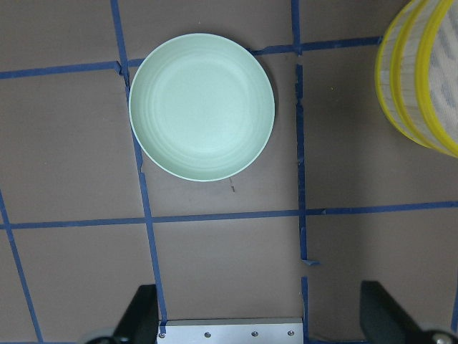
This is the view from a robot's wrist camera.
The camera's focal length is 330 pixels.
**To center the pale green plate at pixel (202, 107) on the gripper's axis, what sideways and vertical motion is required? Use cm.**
Left by 5.5 centimeters; up by 11.6 centimeters.

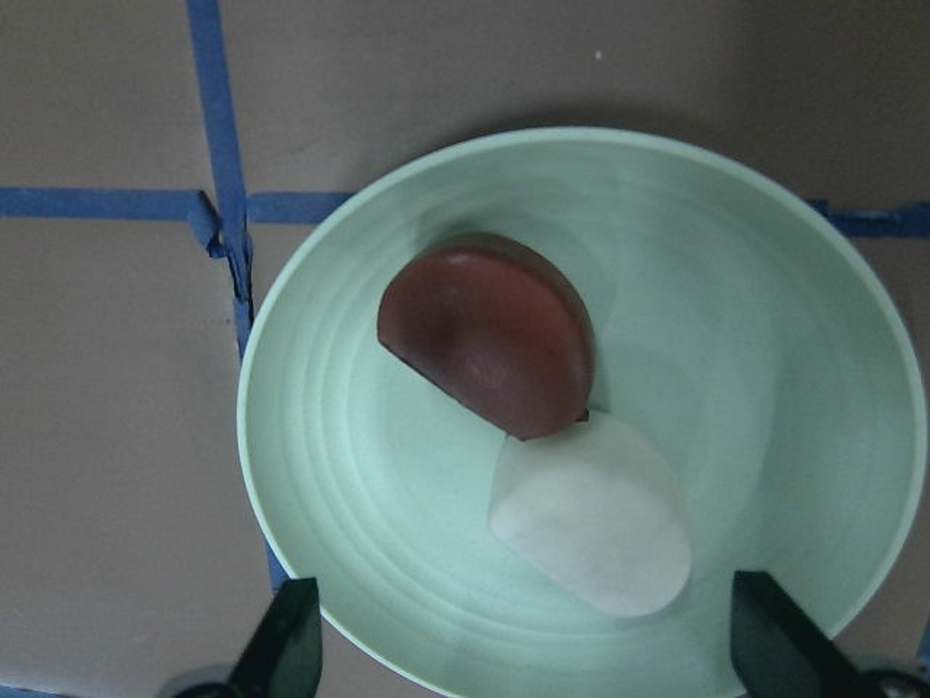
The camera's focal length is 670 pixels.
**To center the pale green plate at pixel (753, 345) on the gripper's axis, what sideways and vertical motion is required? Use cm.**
Right by 7.1 centimeters; up by 5.5 centimeters.

